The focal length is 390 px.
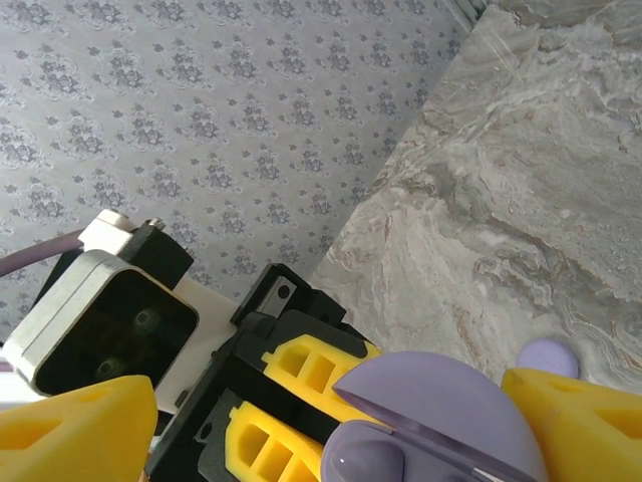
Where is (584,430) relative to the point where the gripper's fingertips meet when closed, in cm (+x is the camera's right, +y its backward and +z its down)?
(4.3, 2.9, -0.4)

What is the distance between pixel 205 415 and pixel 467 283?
373 millimetres

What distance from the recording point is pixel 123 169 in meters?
0.599

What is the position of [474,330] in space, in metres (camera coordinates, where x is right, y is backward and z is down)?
(0.165, -0.423, 0.098)

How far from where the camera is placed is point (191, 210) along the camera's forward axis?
0.659 metres

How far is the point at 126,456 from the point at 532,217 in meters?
0.450

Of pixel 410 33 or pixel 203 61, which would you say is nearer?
pixel 203 61

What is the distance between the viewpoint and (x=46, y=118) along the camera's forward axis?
543 mm

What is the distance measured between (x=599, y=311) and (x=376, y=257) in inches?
12.35

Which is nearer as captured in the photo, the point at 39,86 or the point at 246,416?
the point at 246,416

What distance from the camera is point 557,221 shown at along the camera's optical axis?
40.8cm

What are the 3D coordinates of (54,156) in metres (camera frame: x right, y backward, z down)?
(-0.387, -0.559, -0.122)

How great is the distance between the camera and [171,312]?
14.3 cm

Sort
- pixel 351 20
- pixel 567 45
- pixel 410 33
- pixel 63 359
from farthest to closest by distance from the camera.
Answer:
1. pixel 410 33
2. pixel 351 20
3. pixel 567 45
4. pixel 63 359

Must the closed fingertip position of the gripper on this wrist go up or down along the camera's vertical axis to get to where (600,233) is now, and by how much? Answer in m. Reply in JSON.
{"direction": "up", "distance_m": 0.042}

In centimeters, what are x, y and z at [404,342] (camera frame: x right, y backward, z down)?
(10.2, -48.8, 12.8)

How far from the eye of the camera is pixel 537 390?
79 millimetres

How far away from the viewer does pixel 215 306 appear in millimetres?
174

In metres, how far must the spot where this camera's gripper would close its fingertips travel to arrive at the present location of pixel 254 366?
0.060

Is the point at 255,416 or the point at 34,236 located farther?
the point at 34,236

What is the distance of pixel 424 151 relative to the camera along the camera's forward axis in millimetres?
638

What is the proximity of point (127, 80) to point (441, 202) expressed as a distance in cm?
48.7

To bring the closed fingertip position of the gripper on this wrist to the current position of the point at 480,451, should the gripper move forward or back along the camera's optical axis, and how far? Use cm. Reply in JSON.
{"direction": "back", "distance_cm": 3.0}

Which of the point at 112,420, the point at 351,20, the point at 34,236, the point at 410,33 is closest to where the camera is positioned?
the point at 112,420

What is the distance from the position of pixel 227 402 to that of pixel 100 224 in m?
0.090

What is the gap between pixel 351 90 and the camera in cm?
70.9

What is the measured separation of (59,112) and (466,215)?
1.898 ft
